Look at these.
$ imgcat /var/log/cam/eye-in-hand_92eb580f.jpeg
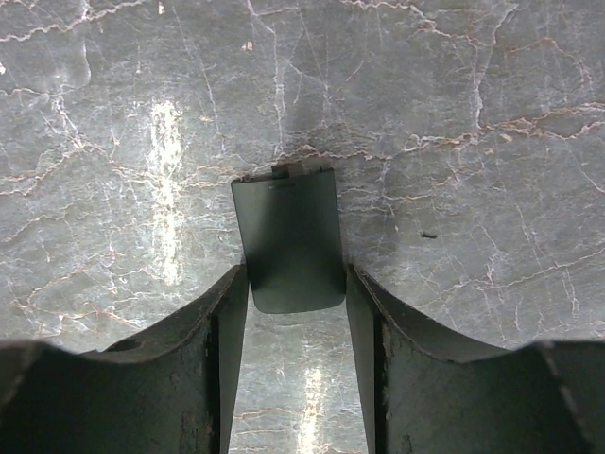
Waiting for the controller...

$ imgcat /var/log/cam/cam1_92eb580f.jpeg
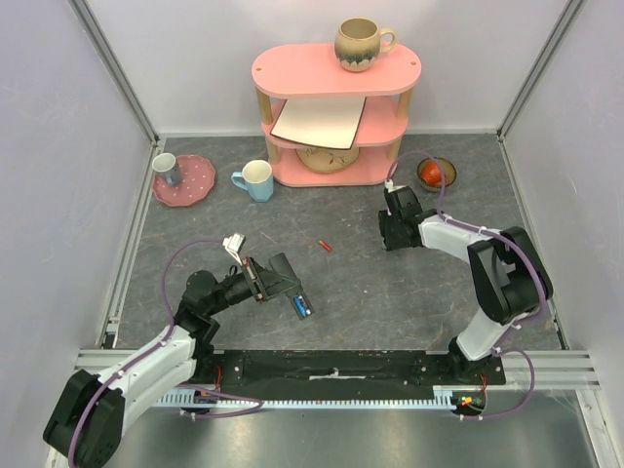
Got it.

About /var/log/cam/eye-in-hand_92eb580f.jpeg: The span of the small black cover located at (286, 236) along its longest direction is 6 centimetres.
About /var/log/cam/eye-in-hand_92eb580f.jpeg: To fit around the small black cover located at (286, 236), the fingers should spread 4 centimetres.
